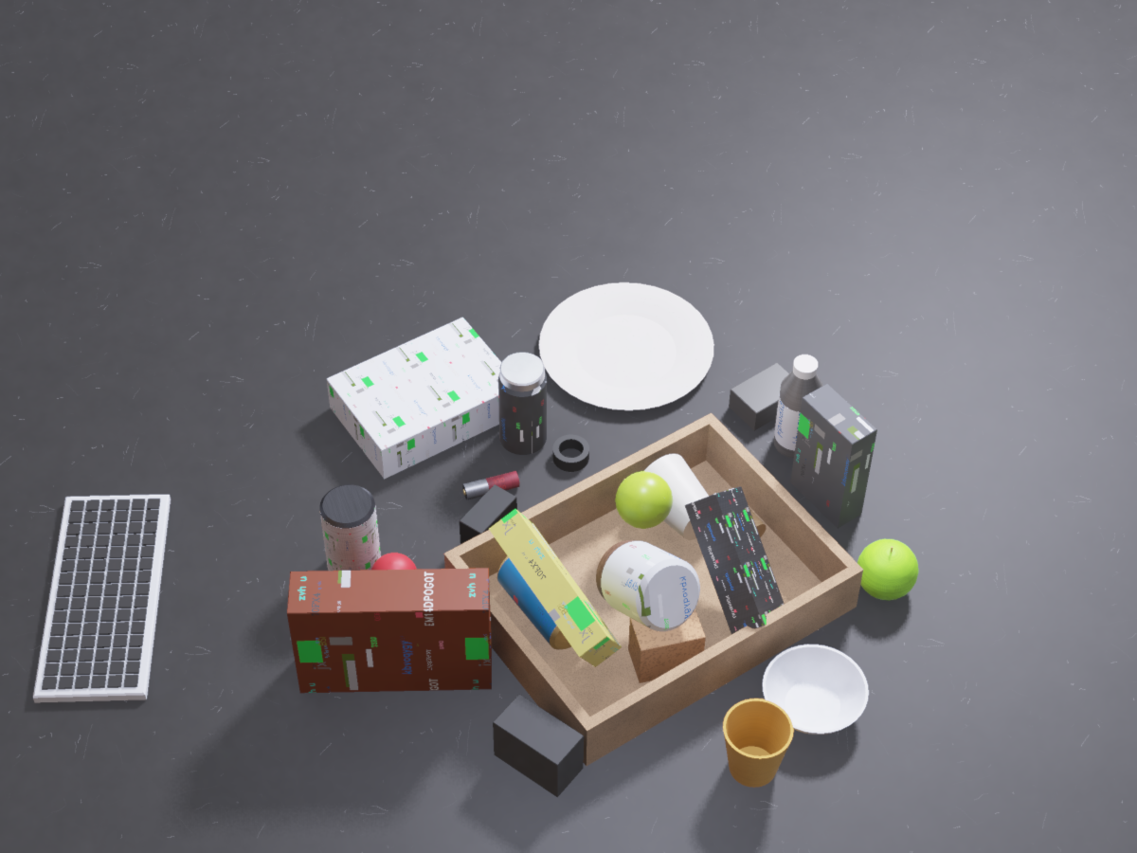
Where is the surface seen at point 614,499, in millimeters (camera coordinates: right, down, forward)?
(58, 91, 2535)

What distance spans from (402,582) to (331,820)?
0.28 meters

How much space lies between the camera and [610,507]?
2.54m

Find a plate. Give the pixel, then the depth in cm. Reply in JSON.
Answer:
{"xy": [626, 346], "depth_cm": 273.7}

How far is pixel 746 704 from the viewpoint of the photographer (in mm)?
2274

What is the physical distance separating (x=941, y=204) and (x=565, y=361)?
635mm

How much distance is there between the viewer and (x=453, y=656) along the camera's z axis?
7.618ft

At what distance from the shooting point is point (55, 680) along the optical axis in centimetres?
236.0

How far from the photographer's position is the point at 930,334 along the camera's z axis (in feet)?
9.06

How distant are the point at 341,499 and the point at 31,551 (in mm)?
413

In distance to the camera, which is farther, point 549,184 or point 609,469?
point 549,184

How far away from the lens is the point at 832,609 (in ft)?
7.95

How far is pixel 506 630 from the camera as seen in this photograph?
2.34 meters

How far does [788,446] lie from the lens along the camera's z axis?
2600mm

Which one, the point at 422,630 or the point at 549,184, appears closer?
the point at 422,630

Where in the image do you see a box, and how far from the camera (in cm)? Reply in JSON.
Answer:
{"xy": [833, 455], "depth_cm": 246.3}

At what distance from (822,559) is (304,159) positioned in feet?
3.42

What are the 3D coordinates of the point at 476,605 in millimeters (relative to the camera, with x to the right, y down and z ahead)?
(-103, 200, 2259)

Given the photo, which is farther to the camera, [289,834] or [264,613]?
[264,613]
